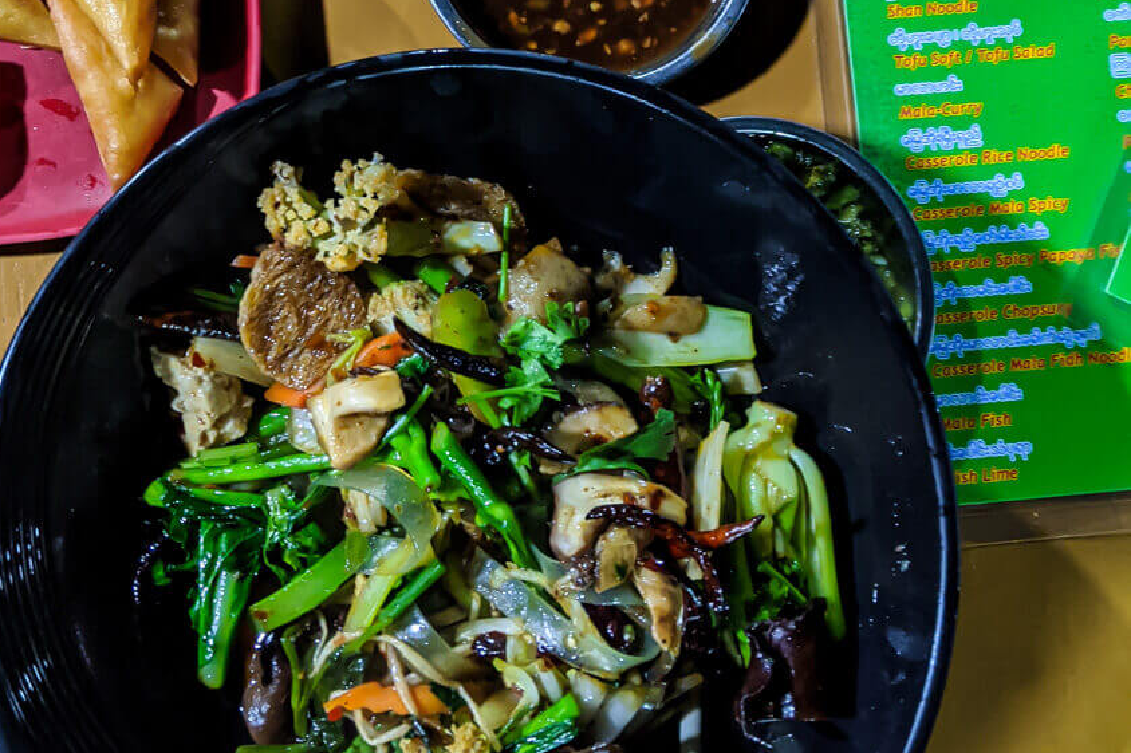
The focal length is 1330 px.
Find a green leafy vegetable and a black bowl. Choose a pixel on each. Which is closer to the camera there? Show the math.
Green leafy vegetable: at (781, 515), depth ≈ 35.4 cm
Black bowl: at (881, 201), depth ≈ 39.1 cm
Compare the depths: 35.4 < 39.1
Answer: green leafy vegetable
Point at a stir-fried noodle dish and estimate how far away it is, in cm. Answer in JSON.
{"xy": [480, 520], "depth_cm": 35.1}
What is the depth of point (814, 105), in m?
0.44
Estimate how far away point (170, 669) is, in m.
0.36
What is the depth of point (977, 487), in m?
0.43
